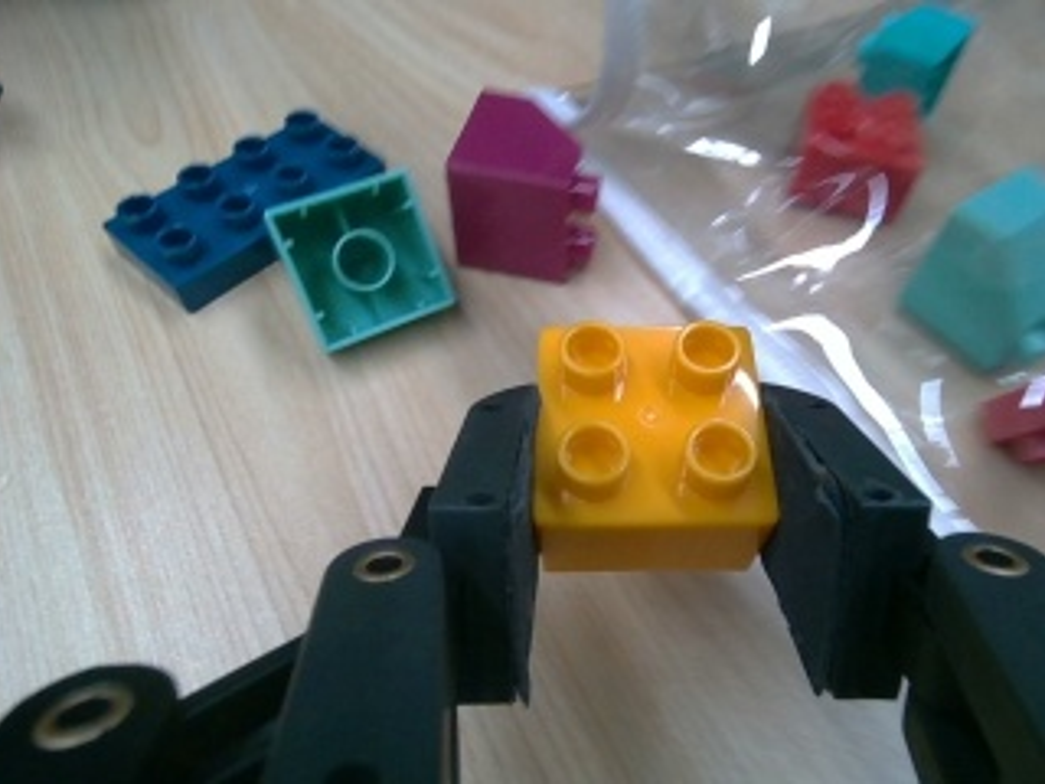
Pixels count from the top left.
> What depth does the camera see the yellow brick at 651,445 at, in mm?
94 mm
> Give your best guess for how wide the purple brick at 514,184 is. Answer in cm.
3.5 cm
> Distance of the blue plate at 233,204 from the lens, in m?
0.173 m
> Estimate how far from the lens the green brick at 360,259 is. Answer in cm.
15.9 cm
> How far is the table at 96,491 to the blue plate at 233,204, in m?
0.074 m
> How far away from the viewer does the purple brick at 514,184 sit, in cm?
16.1 cm
